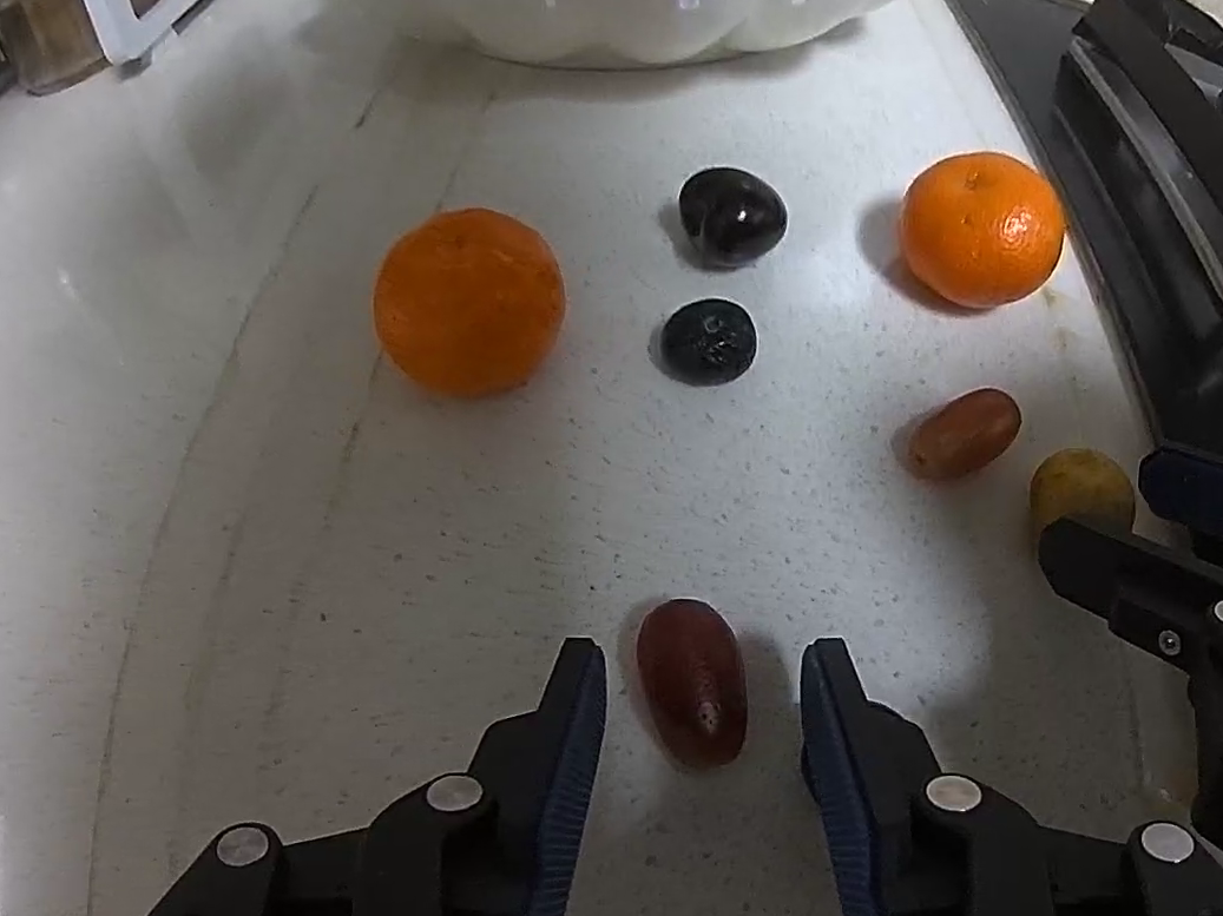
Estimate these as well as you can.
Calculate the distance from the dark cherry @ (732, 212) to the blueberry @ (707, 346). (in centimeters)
Approx. 4.0cm

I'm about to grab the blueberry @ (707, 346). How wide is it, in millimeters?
Approx. 23mm

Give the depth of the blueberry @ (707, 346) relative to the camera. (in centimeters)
Approx. 16.7cm

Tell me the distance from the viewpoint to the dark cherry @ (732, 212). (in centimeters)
Approx. 17.9cm

